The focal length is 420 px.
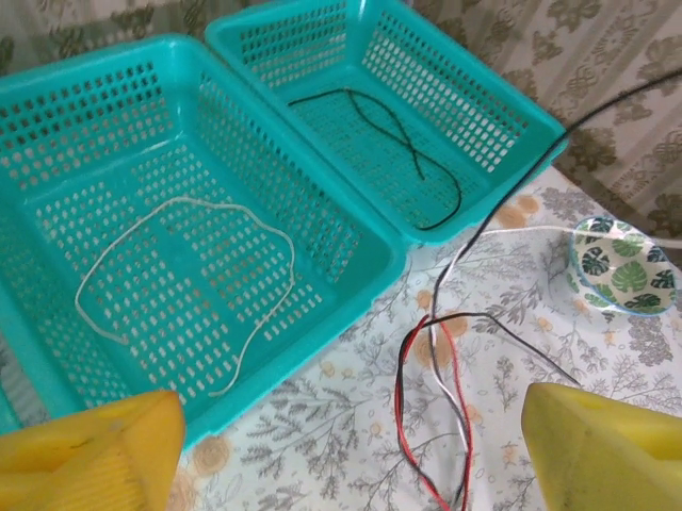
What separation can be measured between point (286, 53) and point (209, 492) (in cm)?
49.5

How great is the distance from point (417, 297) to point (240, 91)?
274 mm

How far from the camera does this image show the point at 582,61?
545mm

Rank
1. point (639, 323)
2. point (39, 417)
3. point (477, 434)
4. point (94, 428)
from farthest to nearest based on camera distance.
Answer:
point (639, 323) → point (477, 434) → point (39, 417) → point (94, 428)

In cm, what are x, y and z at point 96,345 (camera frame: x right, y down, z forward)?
(-21.2, 7.6, 35.2)

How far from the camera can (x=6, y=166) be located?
38.5 centimetres

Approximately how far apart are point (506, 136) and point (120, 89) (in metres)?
0.435

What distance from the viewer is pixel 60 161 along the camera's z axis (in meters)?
0.415

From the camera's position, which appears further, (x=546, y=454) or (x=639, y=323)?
(x=639, y=323)

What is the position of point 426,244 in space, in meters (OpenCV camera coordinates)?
(0.069, -0.010, 0.349)

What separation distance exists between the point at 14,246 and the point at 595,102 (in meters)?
0.685

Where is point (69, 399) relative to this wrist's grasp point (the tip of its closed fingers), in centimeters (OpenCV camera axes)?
(-16.5, 5.1, 15.0)

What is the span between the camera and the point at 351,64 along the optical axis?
60.8 centimetres

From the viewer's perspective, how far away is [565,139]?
44.7cm

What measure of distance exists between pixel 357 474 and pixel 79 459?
32.4 centimetres

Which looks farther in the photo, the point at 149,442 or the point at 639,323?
the point at 639,323

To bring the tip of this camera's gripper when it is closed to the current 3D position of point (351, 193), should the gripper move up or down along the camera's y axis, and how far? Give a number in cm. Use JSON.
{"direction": "up", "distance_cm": 8.9}

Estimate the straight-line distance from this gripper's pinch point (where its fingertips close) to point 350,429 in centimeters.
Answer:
29.4

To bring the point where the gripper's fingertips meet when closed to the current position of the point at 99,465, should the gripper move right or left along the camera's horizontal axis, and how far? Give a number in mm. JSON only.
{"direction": "left", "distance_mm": 41}

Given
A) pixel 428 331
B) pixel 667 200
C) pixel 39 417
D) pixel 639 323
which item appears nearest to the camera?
pixel 39 417

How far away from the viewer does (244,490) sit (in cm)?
32.6

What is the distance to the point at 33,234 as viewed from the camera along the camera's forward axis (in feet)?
1.287

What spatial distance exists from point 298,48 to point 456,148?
0.809 feet

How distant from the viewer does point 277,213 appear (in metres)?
0.441

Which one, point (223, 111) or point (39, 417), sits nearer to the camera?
point (39, 417)

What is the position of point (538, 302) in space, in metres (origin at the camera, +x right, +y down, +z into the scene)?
(0.219, 0.053, 0.466)

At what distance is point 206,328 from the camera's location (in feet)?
1.255
